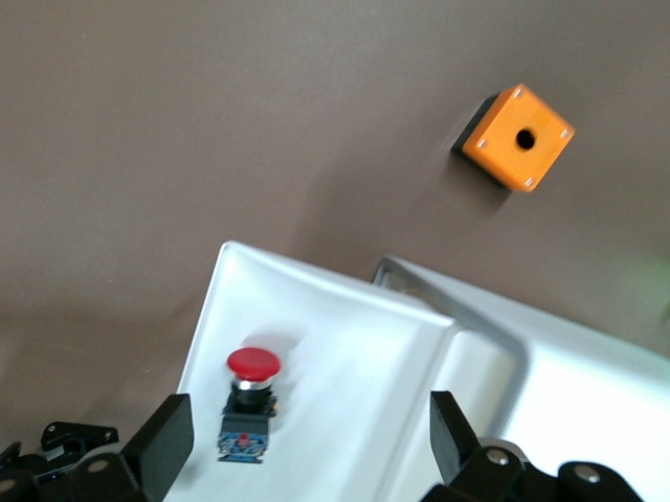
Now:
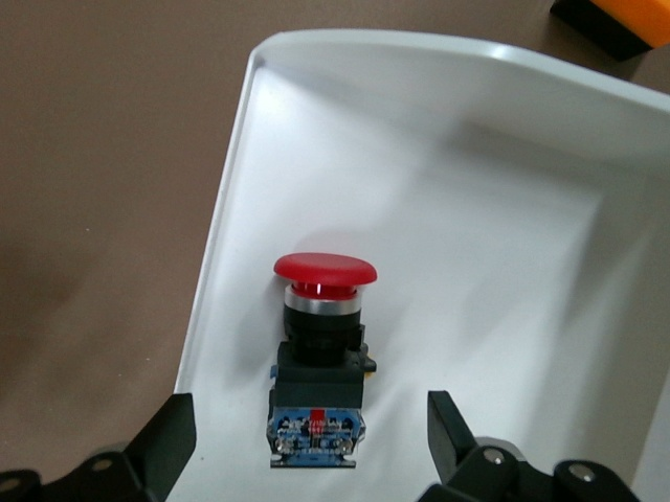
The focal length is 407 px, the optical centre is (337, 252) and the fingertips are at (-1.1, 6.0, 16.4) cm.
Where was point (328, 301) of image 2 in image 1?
[252, 382]
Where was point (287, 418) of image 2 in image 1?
[228, 437]
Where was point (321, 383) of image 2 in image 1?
[245, 422]
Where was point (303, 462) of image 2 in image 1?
[235, 459]
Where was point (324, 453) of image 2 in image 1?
[246, 455]
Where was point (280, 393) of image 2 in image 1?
[225, 425]
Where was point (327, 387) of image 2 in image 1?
[249, 424]
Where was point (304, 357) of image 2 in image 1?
[238, 407]
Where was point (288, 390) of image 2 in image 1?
[229, 424]
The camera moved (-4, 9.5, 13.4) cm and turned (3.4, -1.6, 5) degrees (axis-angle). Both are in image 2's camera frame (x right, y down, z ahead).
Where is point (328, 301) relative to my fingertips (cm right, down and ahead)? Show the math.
In image 1: (252, 382)
Lens distortion: small
Without the rotation = (252, 382) rotated by (-3.4, 1.6, -5) degrees = (275, 415)
Parallax in y = 415 - 301 = 114 px
Pixels from centre = 415 - 252 = 163 px
Depth = (focal length * move down - pixels from centre * move ahead) / parallax = (407 * 9.5 - 163 * 13.4) / 114 = (3866.5 - 2184.2) / 114 = 1682.3 / 114 = 14.8 cm
Right of the camera = (x - centre x) * depth / focal length = (328 - 337) * 14.8 / 407 = -0.3 cm
Down from the camera = (y - centre y) * depth / focal length = (301 - 252) * 14.8 / 407 = 1.8 cm
Offset = (right, down, depth) - fingertips = (-0.3, 1.8, 14.8) - (-1.1, 6.0, 16.4) = (0.8, -4.2, -1.6) cm
Between the fingers? no
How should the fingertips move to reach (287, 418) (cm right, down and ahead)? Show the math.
In image 1: (228, 437)
Lens distortion: too large to triangulate
Depth by eye ≈ 14.6 cm
Right of the camera = (x - centre x) * depth / focal length = (287 - 337) * 14.6 / 407 = -1.8 cm
Down from the camera = (y - centre y) * depth / focal length = (418 - 252) * 14.6 / 407 = 6.0 cm
Offset = (right, down, depth) - fingertips = (-1.8, 6.0, 14.6) - (-1.1, 6.0, 16.4) = (-0.7, 0.0, -1.8) cm
Between the fingers? yes
